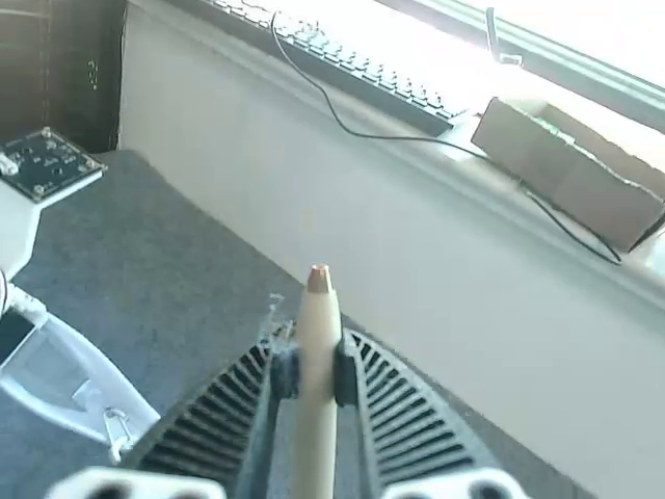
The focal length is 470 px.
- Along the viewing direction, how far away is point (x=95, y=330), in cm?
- 49 cm
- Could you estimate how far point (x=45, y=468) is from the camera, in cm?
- 38 cm
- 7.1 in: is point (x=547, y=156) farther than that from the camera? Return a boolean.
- True
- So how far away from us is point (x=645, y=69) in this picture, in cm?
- 75 cm
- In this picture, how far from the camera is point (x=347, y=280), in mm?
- 641 mm
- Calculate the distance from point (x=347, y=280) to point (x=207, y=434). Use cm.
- 55 cm
